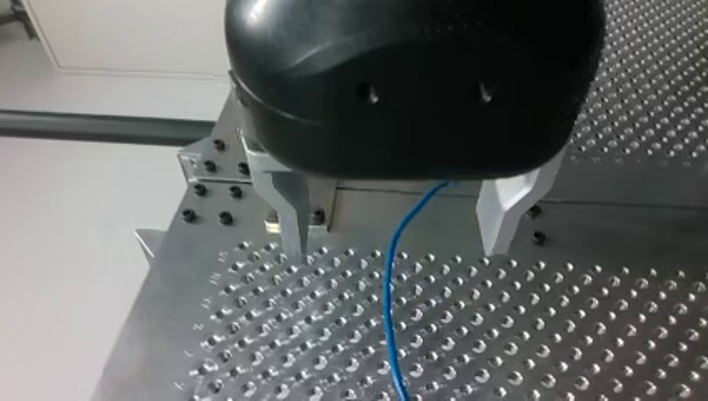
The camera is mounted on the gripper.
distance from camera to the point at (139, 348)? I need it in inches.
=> about 12.8 inches
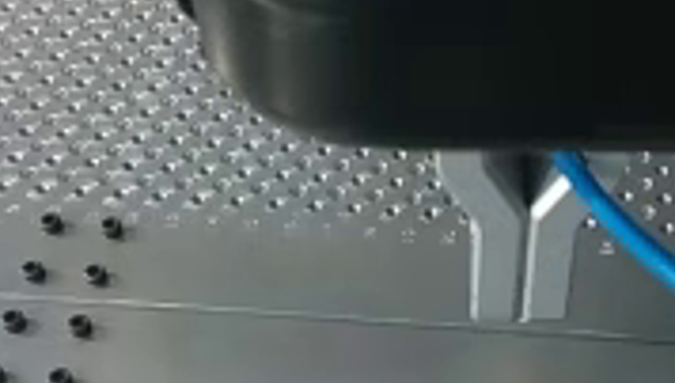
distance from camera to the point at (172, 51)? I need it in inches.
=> about 26.7 inches
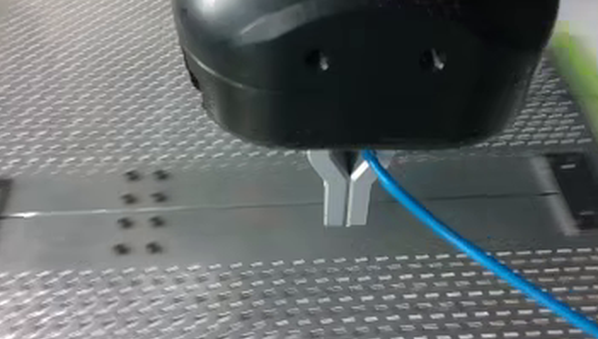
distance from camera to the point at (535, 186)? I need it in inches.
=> about 21.7 inches
